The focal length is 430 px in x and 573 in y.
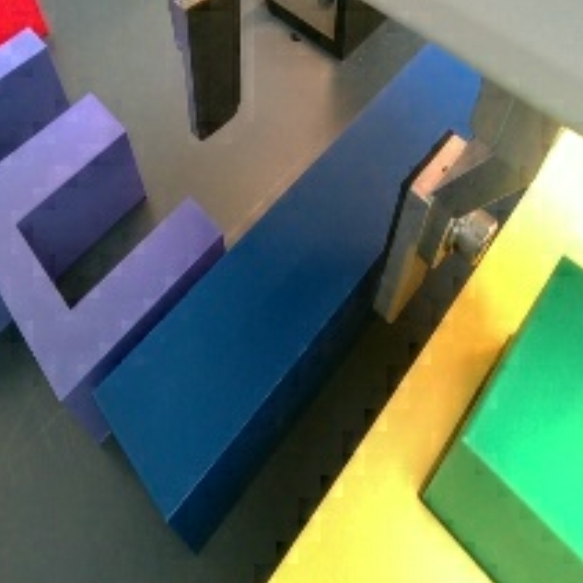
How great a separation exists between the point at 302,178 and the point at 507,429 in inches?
3.98

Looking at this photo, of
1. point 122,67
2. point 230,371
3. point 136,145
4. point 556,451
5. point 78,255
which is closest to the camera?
point 556,451

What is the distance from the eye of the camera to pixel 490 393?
7.5 centimetres

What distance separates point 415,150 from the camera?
0.521ft

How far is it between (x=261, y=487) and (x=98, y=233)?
114 millimetres

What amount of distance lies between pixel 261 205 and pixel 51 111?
0.126 meters

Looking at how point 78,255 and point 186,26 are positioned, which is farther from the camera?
point 78,255

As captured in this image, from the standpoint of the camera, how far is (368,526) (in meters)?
0.090

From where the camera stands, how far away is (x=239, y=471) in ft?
0.428

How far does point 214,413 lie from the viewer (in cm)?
11.9

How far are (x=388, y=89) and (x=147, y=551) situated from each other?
0.507ft

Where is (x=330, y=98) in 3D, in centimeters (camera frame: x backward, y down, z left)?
(-23.0, -7.7, -2.0)

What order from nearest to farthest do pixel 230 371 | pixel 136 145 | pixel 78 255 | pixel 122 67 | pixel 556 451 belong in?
pixel 556 451 → pixel 230 371 → pixel 78 255 → pixel 136 145 → pixel 122 67

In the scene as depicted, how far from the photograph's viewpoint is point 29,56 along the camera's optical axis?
20.4 cm

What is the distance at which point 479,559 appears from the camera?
0.284 feet

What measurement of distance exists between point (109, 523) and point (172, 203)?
0.108m

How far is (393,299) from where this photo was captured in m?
0.137

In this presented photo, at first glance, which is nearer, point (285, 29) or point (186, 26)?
point (186, 26)

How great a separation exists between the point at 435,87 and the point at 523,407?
0.419 ft

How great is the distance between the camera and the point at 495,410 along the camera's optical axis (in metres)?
0.073

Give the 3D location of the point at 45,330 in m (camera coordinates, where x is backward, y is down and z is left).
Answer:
(-0.139, 0.010, 0.082)

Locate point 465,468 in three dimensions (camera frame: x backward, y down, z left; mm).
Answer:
(-75, 22, -29)

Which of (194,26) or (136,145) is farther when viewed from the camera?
(136,145)
